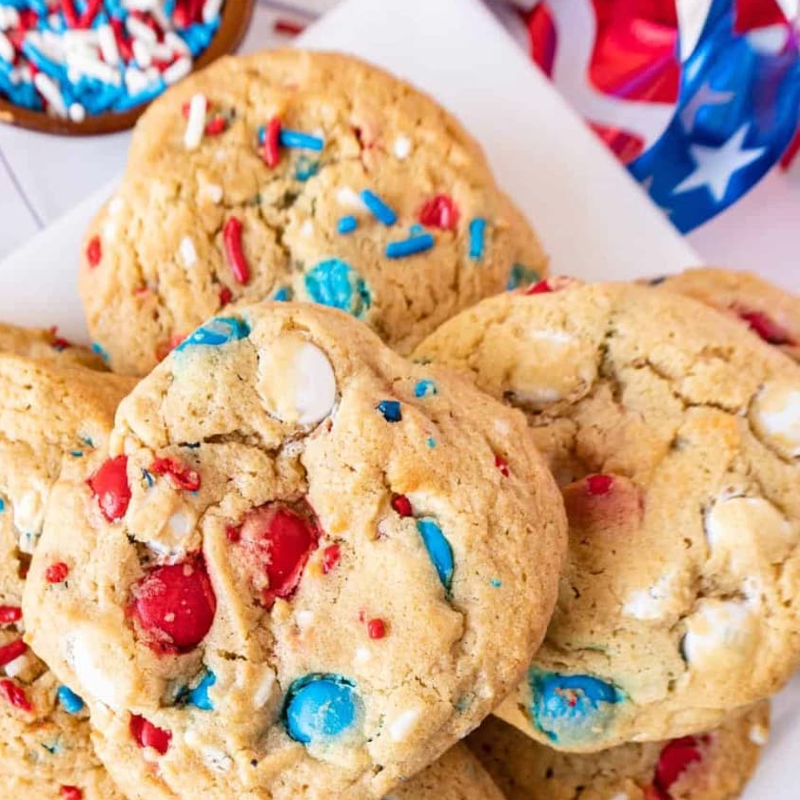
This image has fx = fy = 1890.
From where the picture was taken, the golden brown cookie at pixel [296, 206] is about 35 cm away.
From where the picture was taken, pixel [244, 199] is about 35 cm away.
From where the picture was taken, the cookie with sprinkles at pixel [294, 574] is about 29 cm away.
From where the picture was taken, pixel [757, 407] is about 31 cm away.
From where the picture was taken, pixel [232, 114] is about 35 cm away.
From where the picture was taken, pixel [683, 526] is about 30 cm away.
